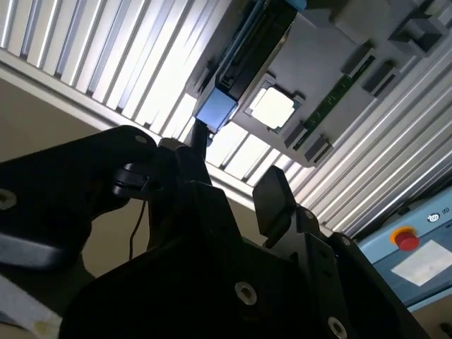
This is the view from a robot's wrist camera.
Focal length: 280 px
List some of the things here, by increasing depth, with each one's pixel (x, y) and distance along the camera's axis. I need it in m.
green circuit board: [345, 84]; 0.321 m
white square chip: [270, 106]; 0.337 m
white square chip: [432, 258]; 0.453 m

